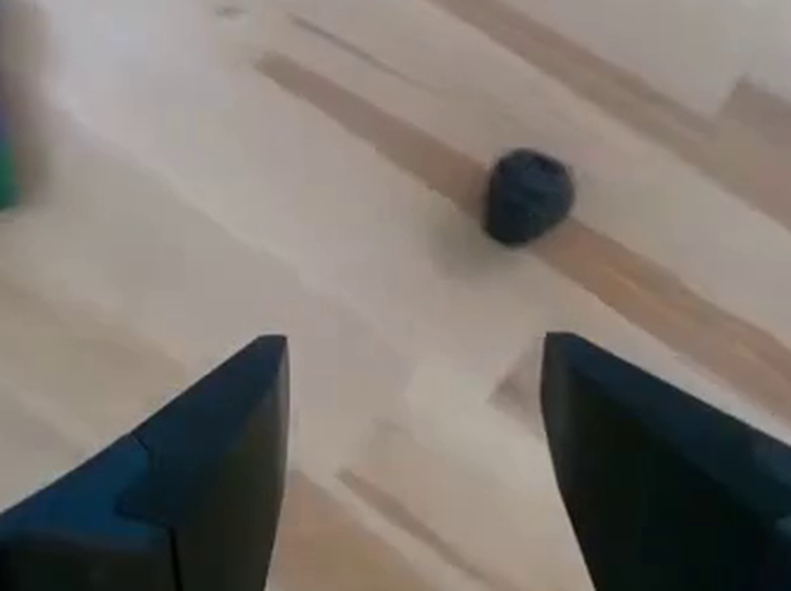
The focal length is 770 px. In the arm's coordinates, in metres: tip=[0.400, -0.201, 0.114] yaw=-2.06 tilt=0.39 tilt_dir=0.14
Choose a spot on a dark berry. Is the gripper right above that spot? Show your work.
Dark berry: at (526, 198)
Where the gripper would land: (484, 281)
Gap right in the picture ≈ 0.012 m
Gap up in the picture ≈ 0.024 m
Picture right, in the arm's axes = (cos(yaw), sin(yaw)) = (cos(-2.06), sin(-2.06)) = (-0.470, -0.883)
Picture up, in the arm's axes = (-sin(yaw), cos(yaw)) = (0.883, -0.470)
Move = gap right × picture right + gap up × picture up = 0.012 × (-0.470, -0.883) + 0.024 × (0.883, -0.470) = (0.016, -0.022) m
New position = tip + move = (0.400, -0.201) + (0.016, -0.022) = (0.416, -0.223) m
Length of the move = √(0.016² + (-0.022)²) = 0.027 m
Lined up (within 0.02 m)? 0.027 ≥ 0.02, so no
